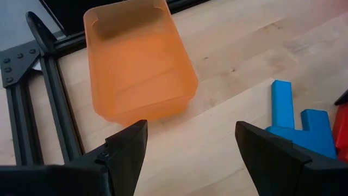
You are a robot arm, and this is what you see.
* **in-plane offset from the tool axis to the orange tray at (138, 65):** left 75 millimetres, up 8 millimetres
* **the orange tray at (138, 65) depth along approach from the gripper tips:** 209 millimetres
